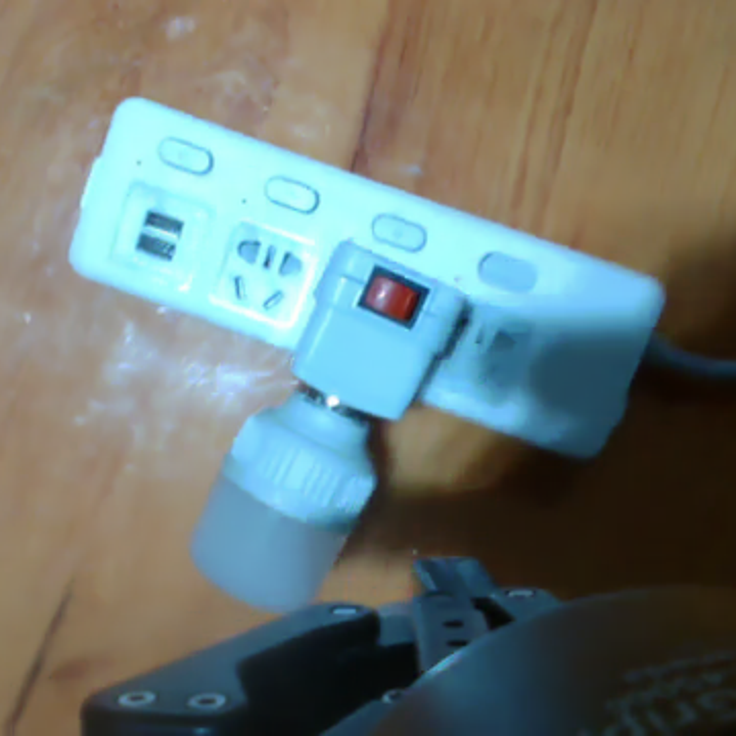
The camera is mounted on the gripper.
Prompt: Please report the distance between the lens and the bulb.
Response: 28.4 centimeters

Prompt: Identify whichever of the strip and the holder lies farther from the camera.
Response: the strip

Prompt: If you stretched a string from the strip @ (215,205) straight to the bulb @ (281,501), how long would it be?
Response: 12.0 centimeters

